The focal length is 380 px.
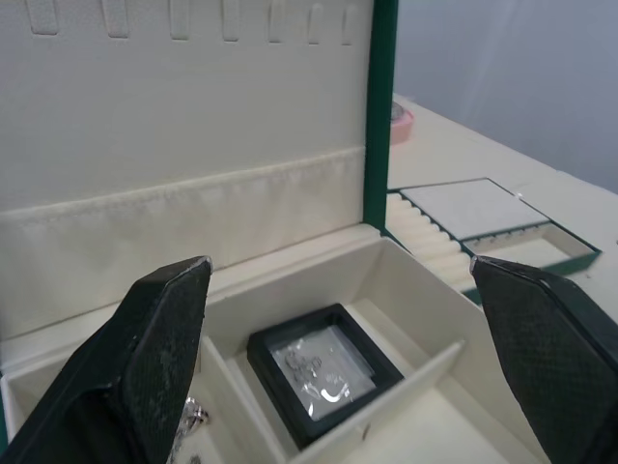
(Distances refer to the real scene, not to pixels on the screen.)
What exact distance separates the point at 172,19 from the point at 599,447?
7.78 inches

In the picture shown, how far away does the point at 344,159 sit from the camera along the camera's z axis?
0.256 m

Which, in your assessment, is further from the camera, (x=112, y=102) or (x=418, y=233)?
(x=418, y=233)

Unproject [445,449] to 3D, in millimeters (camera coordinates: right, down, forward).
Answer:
(75, 119, 207)

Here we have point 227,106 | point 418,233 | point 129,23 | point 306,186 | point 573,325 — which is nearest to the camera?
point 573,325

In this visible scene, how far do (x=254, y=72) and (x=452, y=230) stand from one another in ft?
0.866

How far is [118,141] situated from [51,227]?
0.152 ft

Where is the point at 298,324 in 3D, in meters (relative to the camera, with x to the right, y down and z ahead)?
(-0.006, 0.059, 0.242)

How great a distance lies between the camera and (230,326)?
0.694ft

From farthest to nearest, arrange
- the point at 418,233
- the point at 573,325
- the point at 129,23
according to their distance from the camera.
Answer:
the point at 418,233 → the point at 129,23 → the point at 573,325

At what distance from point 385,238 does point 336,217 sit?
3.7 cm

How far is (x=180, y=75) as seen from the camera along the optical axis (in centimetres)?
17.7

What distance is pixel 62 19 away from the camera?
0.472ft

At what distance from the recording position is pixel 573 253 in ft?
1.332

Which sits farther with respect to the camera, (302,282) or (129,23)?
(302,282)

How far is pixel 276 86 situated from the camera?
209 millimetres

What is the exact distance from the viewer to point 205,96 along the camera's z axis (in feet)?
0.615

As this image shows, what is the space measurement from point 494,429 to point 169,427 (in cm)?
21.2

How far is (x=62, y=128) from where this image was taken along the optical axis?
6.09 inches

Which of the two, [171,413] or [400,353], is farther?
[400,353]

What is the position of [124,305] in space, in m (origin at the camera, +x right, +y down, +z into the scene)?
(-0.035, 0.014, 0.072)

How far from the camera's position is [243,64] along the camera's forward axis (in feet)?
0.637

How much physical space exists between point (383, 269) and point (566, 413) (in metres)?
0.207
